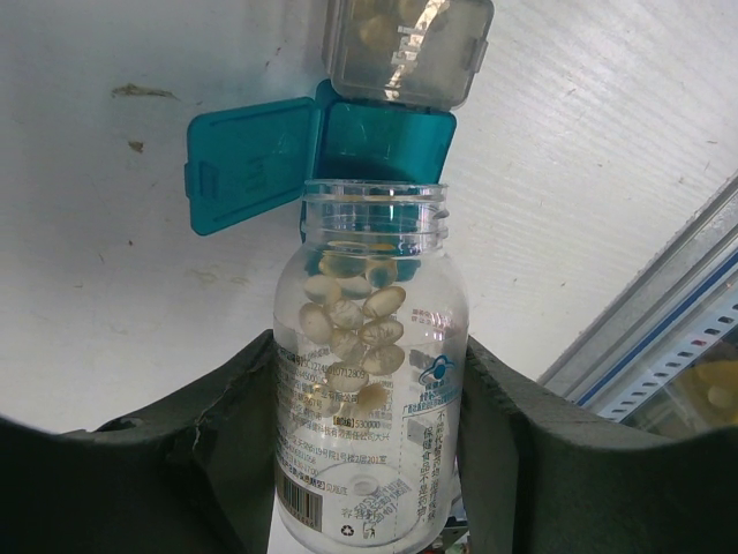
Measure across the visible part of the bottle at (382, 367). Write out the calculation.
True span ≈ 4.5 cm
Edge pixels: (277, 367), (462, 367)
Span in the image = 462 − 277 = 185 px
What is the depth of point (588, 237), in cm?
20.4
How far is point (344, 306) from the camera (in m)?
0.098
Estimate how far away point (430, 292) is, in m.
0.101
